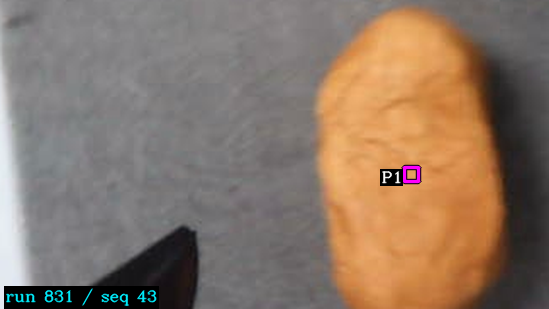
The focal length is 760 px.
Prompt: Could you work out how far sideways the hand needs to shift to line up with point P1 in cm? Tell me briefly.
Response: I'd say 0.8 centimeters to the right.

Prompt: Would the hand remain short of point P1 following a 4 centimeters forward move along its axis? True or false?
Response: true

